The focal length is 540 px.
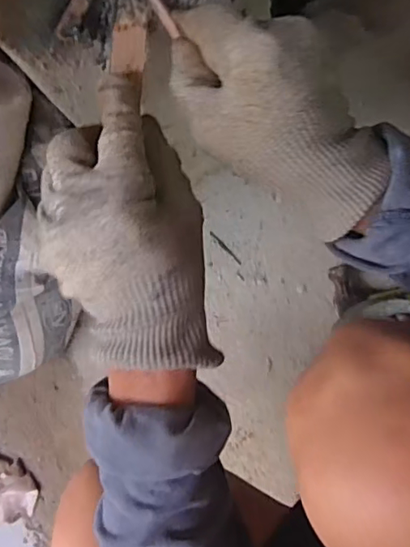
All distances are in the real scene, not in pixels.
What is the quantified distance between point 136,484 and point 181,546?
42 millimetres

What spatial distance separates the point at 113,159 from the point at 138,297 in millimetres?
72

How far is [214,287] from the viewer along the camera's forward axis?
2.182 feet

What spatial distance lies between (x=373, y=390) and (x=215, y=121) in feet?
0.492

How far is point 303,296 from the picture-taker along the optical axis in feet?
2.106

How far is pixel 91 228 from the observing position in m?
0.260

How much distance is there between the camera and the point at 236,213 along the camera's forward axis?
654 millimetres

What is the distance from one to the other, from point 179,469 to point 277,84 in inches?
8.20

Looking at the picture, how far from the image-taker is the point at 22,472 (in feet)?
2.505

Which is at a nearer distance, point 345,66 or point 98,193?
point 98,193

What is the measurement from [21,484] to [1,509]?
0.049m

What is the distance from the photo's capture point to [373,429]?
0.684 ft

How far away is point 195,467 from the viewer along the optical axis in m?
0.301

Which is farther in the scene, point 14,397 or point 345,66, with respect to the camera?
point 14,397

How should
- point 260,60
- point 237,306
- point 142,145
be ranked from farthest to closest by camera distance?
point 237,306
point 142,145
point 260,60

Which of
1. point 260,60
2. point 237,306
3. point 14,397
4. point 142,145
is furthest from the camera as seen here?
point 14,397

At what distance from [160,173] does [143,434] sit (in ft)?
0.457

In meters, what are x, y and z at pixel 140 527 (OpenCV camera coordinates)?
(-0.035, 0.139, 0.306)

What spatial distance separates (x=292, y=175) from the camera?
0.281 m

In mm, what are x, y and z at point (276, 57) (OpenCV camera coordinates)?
(34, -104, 252)

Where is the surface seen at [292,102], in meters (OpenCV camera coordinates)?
(0.044, -0.085, 0.262)

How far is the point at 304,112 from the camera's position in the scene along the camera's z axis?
26.6cm
